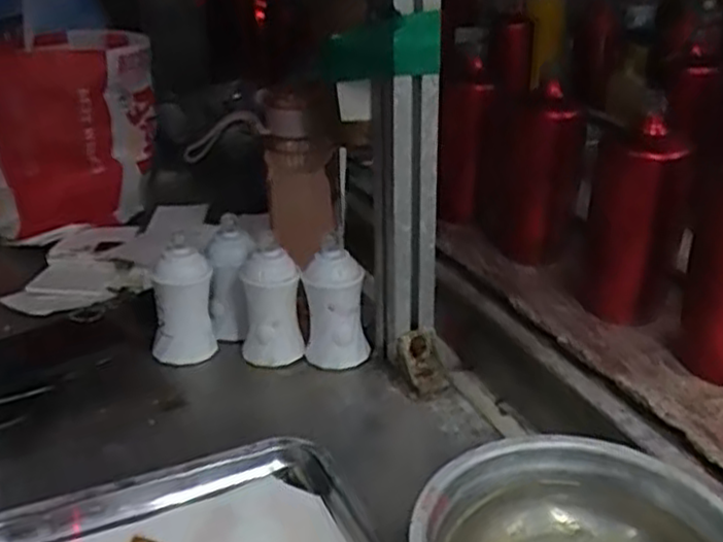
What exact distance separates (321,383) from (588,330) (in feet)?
0.829

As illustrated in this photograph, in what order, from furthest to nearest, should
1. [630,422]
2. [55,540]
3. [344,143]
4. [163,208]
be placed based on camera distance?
[163,208] > [344,143] > [630,422] > [55,540]

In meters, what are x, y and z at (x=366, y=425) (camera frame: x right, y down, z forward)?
(0.004, 0.129, 0.648)

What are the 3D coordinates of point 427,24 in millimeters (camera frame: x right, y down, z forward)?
(51, -188, 589)

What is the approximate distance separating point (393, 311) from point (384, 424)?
102 millimetres

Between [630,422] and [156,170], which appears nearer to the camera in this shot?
[630,422]

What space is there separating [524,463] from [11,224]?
747mm

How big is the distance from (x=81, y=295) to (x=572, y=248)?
519 millimetres

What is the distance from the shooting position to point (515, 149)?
0.897 m

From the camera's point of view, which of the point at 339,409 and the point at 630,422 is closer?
the point at 630,422

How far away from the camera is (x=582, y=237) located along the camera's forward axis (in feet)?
2.609

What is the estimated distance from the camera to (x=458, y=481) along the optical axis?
507 millimetres

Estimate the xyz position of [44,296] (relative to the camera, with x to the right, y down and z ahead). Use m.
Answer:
(-0.338, 0.027, 0.825)

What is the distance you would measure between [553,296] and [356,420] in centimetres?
26.3

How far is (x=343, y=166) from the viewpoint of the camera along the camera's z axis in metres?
0.784

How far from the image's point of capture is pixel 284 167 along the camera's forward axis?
0.764 m

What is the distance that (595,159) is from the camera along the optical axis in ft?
2.548

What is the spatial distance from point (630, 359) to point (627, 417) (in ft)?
0.327

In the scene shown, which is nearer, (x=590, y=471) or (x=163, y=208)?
(x=590, y=471)

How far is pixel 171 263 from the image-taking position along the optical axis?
2.314ft

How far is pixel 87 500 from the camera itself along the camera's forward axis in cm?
52.4

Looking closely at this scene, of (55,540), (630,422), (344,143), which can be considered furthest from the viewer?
(344,143)

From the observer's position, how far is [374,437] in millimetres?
634
